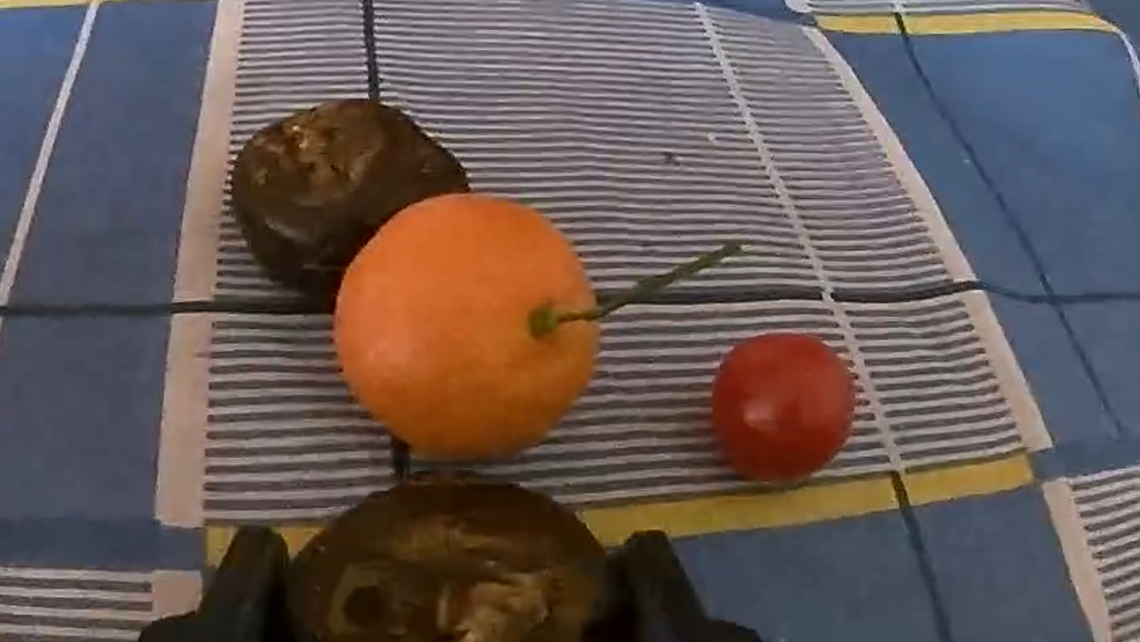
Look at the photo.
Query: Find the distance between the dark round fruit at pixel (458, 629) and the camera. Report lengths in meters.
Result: approx. 0.10 meters
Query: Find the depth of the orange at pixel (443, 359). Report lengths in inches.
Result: approx. 5 inches
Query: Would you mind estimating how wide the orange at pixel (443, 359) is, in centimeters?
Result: approx. 4 centimeters
